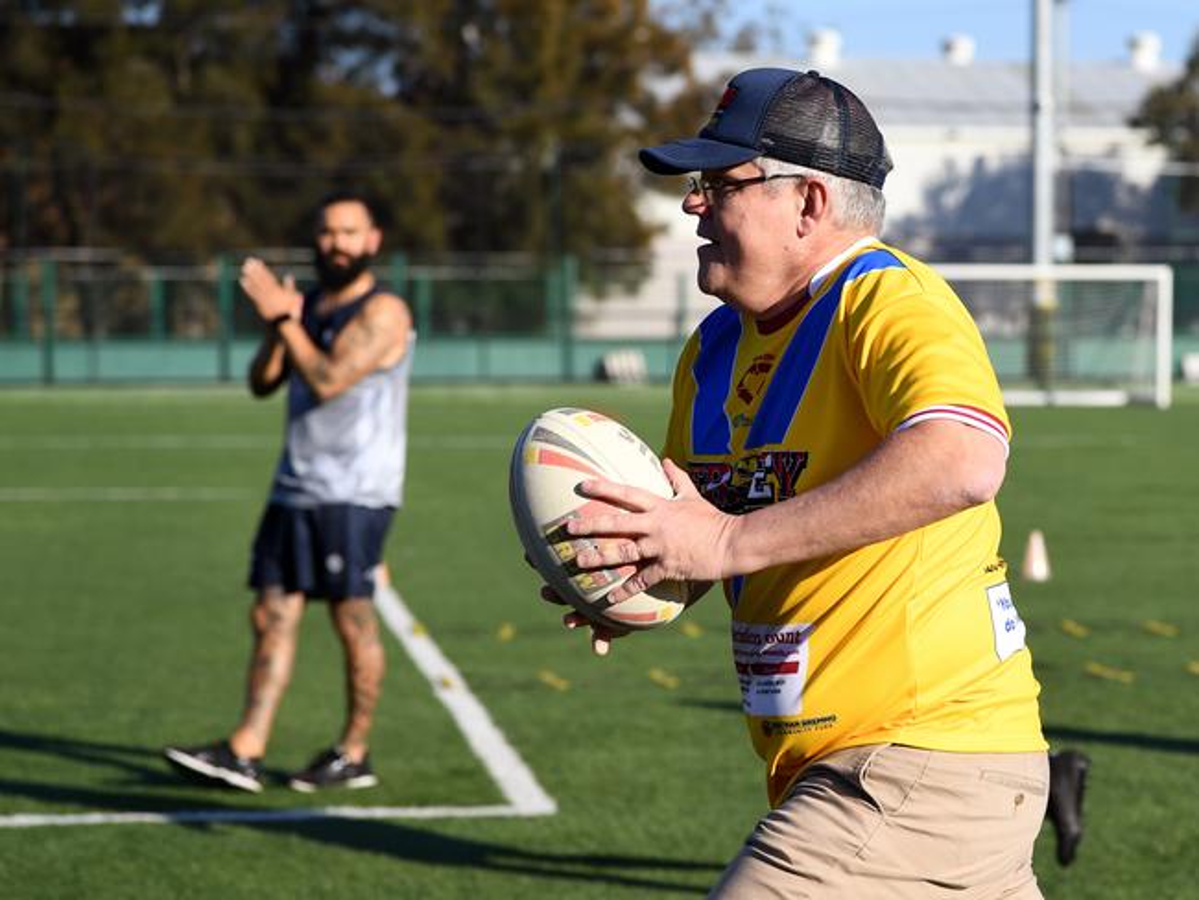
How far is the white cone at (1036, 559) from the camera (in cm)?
1336.7
